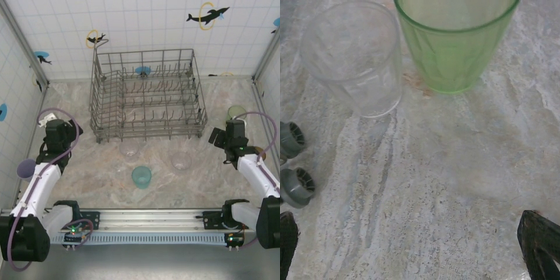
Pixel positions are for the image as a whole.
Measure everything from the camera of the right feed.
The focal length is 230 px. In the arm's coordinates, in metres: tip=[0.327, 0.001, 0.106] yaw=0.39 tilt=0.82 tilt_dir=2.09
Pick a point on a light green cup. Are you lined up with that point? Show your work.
Light green cup: at (455, 41)
Going straight down, the gripper lands at: (423, 224)
Offset right in the picture ≈ 0.028 m
Offset up in the picture ≈ 0.106 m
Picture right, in the arm's axes = (cos(yaw), sin(yaw)) = (cos(0.39), sin(0.39)) = (0.925, 0.380)
Picture up, in the arm's axes = (-sin(yaw), cos(yaw)) = (-0.380, 0.925)
Move = offset right × picture right + offset up × picture up = 0.028 × (0.925, 0.380) + 0.106 × (-0.380, 0.925) = (-0.014, 0.109) m
Target = tip + move = (0.327, 0.001) + (-0.014, 0.109) = (0.313, 0.110) m
Length of the move = √((-0.014)² + 0.109²) = 0.110 m
Lined up (within 0.02 m)? 0.110 ≥ 0.02, so no
